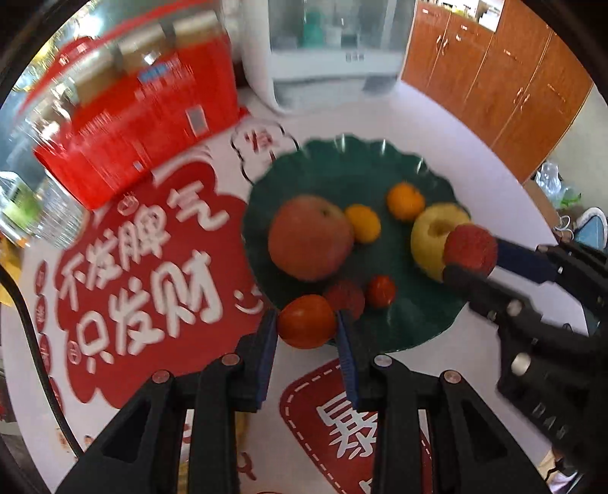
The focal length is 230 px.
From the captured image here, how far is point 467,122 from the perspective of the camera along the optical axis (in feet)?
3.834

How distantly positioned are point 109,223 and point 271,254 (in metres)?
0.250

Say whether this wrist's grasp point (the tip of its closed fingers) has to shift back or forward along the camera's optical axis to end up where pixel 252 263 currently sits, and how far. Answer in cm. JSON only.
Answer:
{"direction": "forward", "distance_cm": 5.9}

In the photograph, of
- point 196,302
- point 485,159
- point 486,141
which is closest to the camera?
point 196,302

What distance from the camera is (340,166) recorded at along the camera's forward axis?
0.253 m

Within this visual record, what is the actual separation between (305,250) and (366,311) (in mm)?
77

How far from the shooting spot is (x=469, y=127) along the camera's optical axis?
1183 millimetres

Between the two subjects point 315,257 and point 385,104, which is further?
point 385,104

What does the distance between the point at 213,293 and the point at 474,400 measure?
0.684 feet

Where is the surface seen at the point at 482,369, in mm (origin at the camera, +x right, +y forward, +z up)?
(192, 172, -119)

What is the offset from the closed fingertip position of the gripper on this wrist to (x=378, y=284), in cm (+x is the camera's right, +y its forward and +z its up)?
(6.2, 5.1, 1.3)

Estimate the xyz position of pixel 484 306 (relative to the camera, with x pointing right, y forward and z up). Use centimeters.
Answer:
(8.0, 7.9, -2.2)

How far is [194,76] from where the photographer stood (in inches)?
7.61

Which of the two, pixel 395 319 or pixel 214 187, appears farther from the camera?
pixel 214 187

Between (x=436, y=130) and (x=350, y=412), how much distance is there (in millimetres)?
439

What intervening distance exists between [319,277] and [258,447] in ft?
0.520

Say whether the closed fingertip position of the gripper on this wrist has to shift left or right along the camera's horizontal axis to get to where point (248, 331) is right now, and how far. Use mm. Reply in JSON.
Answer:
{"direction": "left", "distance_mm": 47}

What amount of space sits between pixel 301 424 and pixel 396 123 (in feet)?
1.400

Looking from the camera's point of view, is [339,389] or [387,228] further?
[387,228]

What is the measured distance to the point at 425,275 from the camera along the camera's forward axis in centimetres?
20.2

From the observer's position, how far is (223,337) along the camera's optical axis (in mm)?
189

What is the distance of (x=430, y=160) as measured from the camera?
28.6 cm

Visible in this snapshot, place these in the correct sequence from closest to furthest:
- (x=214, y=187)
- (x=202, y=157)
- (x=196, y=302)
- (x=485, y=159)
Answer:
1. (x=196, y=302)
2. (x=214, y=187)
3. (x=202, y=157)
4. (x=485, y=159)

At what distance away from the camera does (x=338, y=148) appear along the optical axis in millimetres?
253

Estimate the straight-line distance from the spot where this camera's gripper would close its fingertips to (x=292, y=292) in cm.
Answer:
5.8

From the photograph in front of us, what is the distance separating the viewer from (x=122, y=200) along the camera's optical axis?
251 mm

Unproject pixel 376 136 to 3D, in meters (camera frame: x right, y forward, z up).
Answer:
(0.109, 0.301, 0.179)
